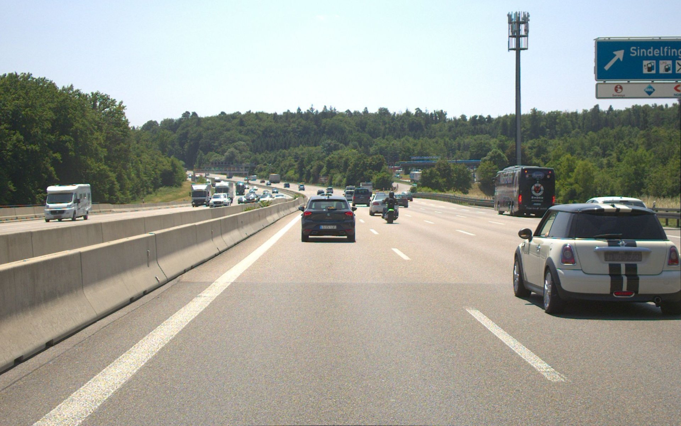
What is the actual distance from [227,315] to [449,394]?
20.7ft

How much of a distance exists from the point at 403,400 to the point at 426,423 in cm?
89

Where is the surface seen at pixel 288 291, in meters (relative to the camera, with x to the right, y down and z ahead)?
(-0.77, 1.28, 18.97)

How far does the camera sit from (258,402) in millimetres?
9017

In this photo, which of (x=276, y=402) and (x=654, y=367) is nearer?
(x=276, y=402)

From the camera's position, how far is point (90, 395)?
30.4ft

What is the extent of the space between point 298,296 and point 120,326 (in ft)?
15.2

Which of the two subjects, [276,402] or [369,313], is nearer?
[276,402]

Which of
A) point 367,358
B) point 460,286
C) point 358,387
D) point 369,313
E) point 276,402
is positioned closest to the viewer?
point 276,402

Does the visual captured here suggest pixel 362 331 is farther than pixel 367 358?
Yes

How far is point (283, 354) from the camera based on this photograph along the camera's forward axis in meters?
11.7

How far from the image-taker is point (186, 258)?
73.6 ft

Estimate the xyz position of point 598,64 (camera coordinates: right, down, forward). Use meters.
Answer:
(12.64, -6.93, 58.98)

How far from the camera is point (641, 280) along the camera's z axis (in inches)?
534

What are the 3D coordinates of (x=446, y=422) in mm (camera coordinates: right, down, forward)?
(737, 1448, 8303)

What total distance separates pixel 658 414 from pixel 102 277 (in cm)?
799

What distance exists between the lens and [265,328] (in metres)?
13.8

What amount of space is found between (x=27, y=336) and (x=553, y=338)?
5541 mm

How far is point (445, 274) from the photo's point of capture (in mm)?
23159

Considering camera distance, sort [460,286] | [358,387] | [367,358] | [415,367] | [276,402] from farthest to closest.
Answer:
[460,286], [367,358], [415,367], [358,387], [276,402]

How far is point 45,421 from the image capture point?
820 cm

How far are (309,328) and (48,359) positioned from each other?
3573mm

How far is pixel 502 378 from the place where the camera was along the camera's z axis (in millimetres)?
10197
